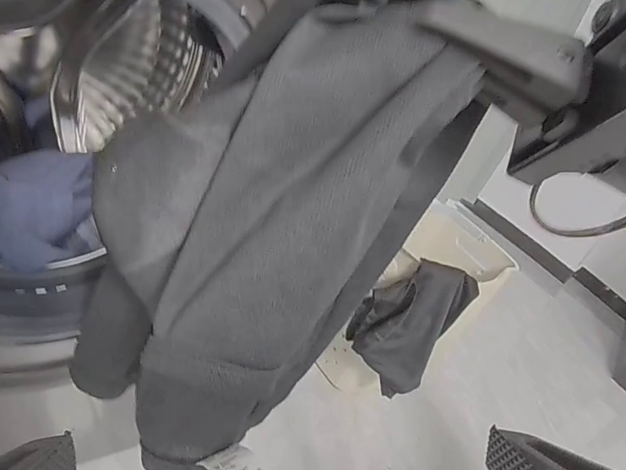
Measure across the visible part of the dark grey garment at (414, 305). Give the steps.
Physical span ≈ 21.1 cm
Edge pixels: (373, 369), (442, 264)
Apparent span = √((442 - 373)² + (369 - 264)²) = 126 px
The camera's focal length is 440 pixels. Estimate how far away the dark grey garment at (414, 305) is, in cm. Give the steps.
Distance from the camera = focal length · physical span / apparent span = 440 · 21.1 / 126 = 73.7 cm
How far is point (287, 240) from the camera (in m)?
0.156
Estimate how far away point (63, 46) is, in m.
0.473
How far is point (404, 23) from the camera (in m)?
0.155
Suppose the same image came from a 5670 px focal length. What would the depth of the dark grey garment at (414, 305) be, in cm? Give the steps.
Distance from the camera = focal length · physical span / apparent span = 5670 · 21.1 / 126 = 949.5 cm
